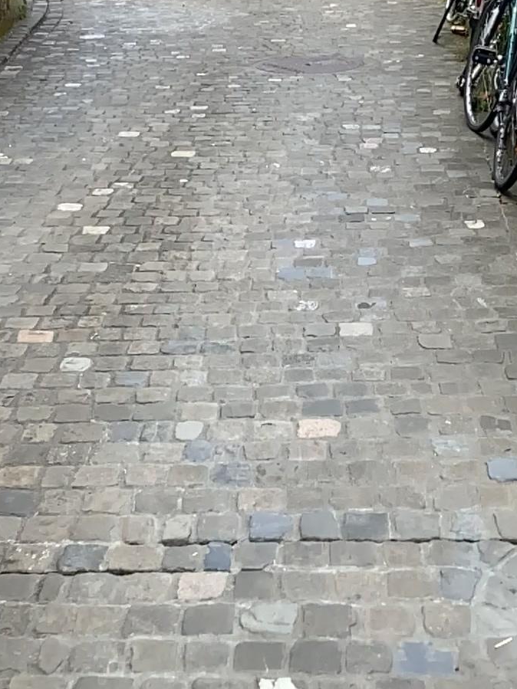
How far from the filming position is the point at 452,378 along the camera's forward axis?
322 centimetres

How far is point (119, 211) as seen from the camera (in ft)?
15.4

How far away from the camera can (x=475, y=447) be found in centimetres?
287

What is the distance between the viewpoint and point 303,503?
2683mm

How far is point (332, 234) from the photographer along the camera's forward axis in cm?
436

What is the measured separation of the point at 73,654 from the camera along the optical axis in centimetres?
226

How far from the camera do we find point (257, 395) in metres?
3.18

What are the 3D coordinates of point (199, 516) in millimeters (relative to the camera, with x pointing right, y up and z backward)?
(-123, -360, -2660)

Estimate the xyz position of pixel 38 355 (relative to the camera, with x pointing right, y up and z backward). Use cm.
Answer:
(-61, -3, -347)

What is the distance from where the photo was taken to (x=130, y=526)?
8.63 ft

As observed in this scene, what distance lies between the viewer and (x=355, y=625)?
230 cm
